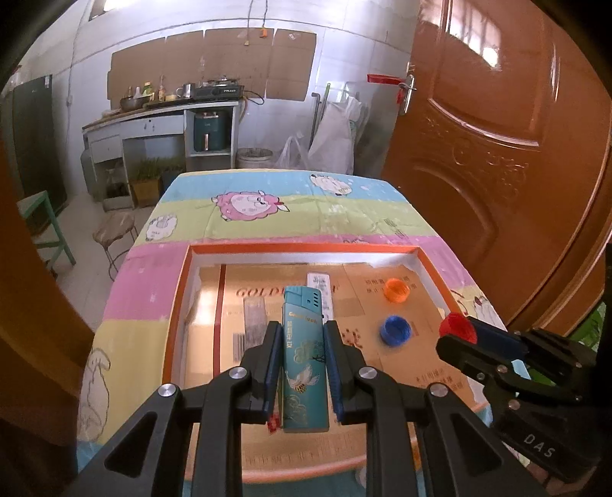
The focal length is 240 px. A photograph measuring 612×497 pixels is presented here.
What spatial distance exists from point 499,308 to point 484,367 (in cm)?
57.0

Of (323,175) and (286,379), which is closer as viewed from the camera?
(286,379)

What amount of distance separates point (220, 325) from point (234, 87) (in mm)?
1477

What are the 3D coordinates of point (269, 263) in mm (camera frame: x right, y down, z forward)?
(-42, -4, 278)

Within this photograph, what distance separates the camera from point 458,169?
0.570 meters

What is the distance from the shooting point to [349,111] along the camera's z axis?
111.3cm

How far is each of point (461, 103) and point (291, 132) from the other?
150.3 centimetres

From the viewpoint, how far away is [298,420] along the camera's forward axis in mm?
92

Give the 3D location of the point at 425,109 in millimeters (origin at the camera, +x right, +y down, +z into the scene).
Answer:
(450, -584, 640)

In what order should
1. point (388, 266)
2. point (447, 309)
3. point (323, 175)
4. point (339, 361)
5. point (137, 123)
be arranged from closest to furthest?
1. point (339, 361)
2. point (447, 309)
3. point (388, 266)
4. point (323, 175)
5. point (137, 123)

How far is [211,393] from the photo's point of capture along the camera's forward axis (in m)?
0.066

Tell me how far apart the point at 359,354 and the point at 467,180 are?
28.02 inches

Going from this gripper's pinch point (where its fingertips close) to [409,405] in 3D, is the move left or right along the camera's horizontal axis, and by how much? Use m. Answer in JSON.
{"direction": "right", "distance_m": 0.036}

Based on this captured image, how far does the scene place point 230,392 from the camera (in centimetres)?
6.8

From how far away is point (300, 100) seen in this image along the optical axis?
157.6 cm

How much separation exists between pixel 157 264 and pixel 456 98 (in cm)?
89.5

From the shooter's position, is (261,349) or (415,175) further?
(415,175)

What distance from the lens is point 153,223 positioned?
0.317m

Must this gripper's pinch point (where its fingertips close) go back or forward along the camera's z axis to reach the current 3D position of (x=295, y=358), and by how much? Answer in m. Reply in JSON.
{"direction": "back", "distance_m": 0.020}

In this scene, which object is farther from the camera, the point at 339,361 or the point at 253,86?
the point at 253,86

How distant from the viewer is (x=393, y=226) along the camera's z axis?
1.311ft

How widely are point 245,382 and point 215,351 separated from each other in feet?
0.431

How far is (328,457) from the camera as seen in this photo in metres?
0.137

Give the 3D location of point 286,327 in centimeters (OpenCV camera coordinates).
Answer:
(-0.9, 3.1, 12.0)

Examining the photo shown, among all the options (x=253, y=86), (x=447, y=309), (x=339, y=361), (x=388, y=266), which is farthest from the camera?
(x=253, y=86)

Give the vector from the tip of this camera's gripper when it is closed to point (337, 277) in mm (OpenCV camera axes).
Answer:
(40, -22, 146)

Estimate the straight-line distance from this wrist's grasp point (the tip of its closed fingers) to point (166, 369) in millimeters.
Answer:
115
